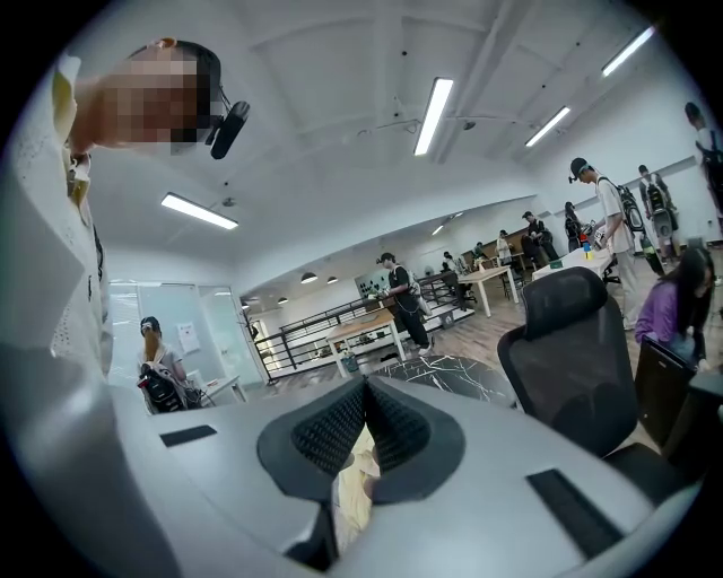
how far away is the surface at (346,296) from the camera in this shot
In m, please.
Approx. 5.51 metres

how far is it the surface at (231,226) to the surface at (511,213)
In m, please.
Approx. 7.16 metres

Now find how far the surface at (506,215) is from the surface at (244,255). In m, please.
Approx. 7.52 metres

